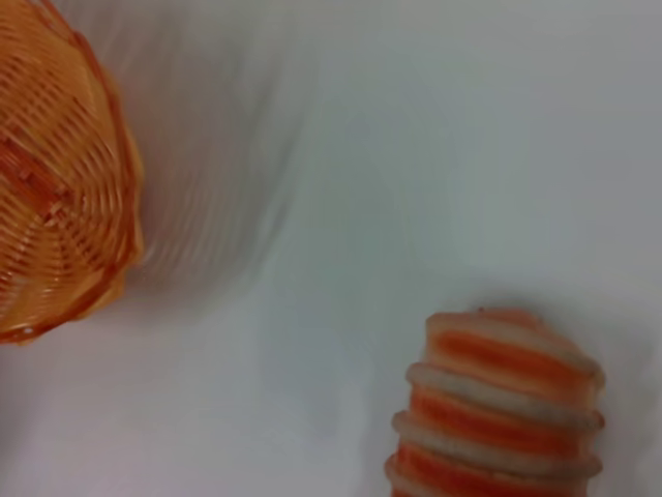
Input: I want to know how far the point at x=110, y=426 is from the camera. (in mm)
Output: 263 mm or so.
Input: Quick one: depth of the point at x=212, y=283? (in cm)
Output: Roughly 25.8 cm.
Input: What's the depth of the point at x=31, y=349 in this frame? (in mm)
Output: Approximately 280 mm.
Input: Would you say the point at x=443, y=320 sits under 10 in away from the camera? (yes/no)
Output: Yes
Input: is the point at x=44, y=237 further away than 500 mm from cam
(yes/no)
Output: No
